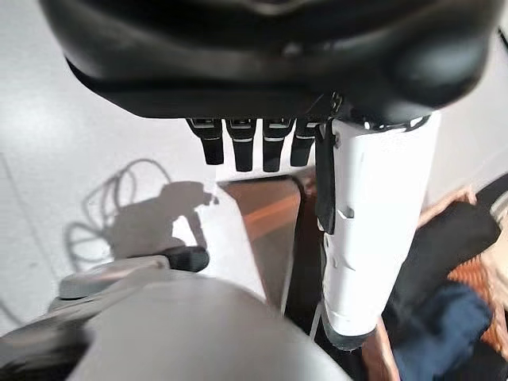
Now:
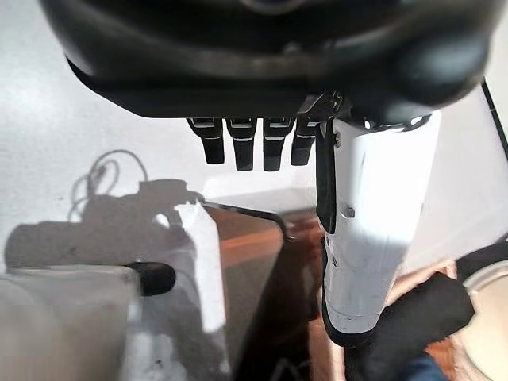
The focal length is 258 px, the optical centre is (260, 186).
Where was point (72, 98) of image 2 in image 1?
[77, 108]
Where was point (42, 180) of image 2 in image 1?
[70, 190]
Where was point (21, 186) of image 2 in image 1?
[53, 199]
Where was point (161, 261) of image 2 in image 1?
[193, 244]
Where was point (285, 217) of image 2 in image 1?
[300, 175]
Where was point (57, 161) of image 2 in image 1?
[79, 170]
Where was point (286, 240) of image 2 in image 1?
[303, 198]
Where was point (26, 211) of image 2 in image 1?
[64, 220]
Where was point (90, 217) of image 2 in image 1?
[121, 216]
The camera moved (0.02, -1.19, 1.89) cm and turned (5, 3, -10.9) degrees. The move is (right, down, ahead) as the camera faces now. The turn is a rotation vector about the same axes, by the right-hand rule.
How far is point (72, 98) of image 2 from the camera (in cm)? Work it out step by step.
Match in image 1: (77, 108)
Lens distortion: small
With the camera's turn undone = (77, 108) rotated by (-5, -3, 10.9) degrees = (78, 95)
Shift in x = 78 - 72 = 6 px, too small to triangulate
Depth by eye ≈ 54.1 cm
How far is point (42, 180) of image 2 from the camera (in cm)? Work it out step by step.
Match in image 1: (70, 190)
Lens distortion: small
With the camera's turn undone = (70, 190) rotated by (-5, -3, 10.9) degrees = (49, 174)
Shift in x = 49 - 42 = 7 px, too small to triangulate
Depth by eye ≈ 50.1 cm
